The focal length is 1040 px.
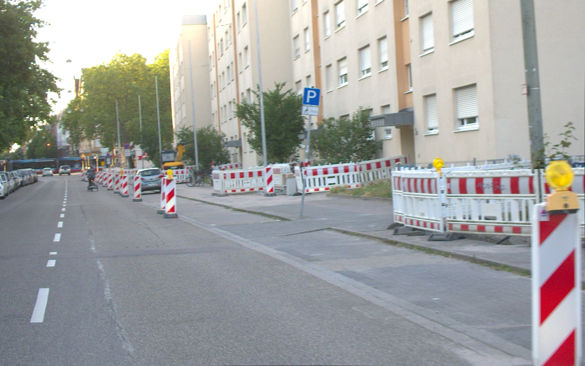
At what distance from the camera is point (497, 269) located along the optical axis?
1330 cm

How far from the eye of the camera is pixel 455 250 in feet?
50.9

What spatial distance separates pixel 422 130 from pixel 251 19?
3292 centimetres

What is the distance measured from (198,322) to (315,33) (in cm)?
5199

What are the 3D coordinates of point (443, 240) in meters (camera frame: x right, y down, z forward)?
(2.46, 0.97, 16.78)

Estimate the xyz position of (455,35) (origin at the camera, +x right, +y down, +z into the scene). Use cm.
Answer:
(534, -464, 3388)

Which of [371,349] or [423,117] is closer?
[371,349]

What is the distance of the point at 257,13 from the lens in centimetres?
7006

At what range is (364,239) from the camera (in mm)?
19093

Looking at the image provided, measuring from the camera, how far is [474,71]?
105 feet

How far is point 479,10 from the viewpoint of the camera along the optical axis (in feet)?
104

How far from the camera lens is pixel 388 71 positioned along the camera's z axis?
4349 cm

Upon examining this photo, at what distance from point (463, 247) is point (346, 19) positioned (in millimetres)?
37045

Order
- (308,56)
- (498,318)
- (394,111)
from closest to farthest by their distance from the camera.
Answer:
1. (498,318)
2. (394,111)
3. (308,56)

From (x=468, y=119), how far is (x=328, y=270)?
19.9 m

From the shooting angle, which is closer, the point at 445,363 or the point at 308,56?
the point at 445,363

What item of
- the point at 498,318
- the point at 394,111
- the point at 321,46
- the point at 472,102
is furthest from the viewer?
the point at 321,46

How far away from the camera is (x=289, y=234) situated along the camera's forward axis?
21.2 m

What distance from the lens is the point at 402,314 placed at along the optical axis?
10.4 meters

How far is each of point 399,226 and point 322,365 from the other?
13.8 metres

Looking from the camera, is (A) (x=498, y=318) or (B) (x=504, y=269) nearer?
(A) (x=498, y=318)

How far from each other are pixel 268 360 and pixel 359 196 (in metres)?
26.6

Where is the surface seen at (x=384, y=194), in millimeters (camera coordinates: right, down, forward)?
(2927, 460, 32643)
